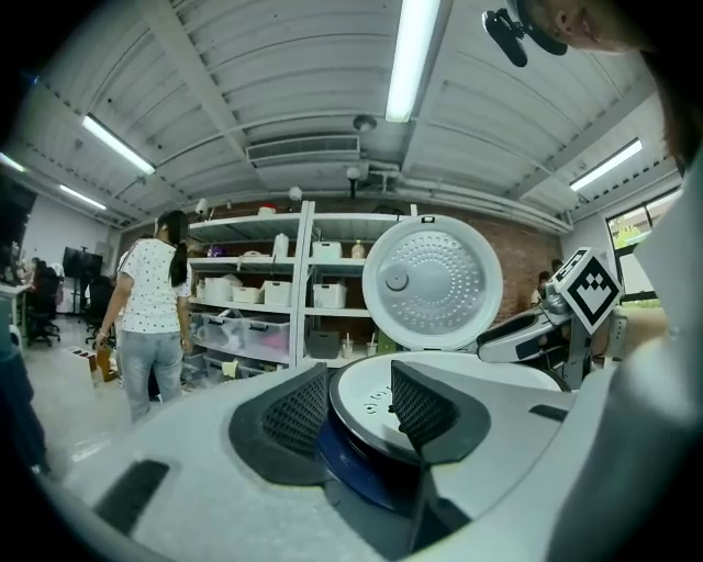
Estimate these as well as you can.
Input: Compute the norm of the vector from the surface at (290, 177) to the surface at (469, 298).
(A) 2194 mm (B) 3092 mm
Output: (A)
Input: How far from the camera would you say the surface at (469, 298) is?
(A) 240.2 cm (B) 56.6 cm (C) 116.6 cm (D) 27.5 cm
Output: (D)
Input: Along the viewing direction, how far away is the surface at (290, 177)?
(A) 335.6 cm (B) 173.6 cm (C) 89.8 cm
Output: (B)
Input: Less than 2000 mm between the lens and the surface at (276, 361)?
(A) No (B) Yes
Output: (B)
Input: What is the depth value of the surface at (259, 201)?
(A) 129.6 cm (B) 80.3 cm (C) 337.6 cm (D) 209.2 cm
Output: (D)
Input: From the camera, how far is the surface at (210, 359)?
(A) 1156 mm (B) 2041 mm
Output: (A)
